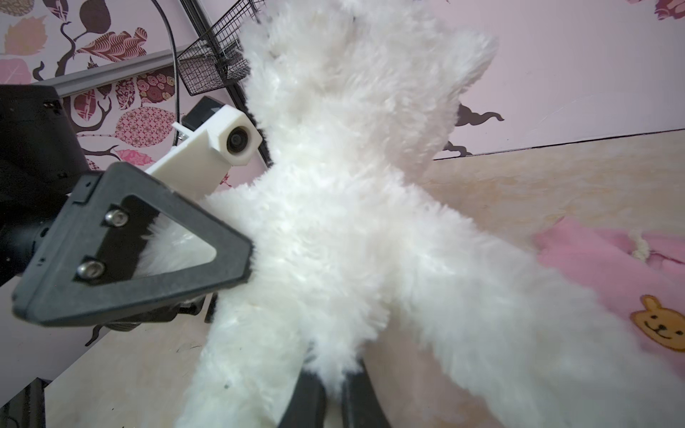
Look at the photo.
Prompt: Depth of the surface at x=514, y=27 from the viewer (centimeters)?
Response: Approximately 41.6cm

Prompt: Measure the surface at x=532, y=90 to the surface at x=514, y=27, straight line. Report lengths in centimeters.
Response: Approximately 10.8cm

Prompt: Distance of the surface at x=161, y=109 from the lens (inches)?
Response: Approximately 25.9in

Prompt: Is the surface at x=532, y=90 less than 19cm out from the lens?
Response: No

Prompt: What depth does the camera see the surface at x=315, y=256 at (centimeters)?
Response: Approximately 8.6cm

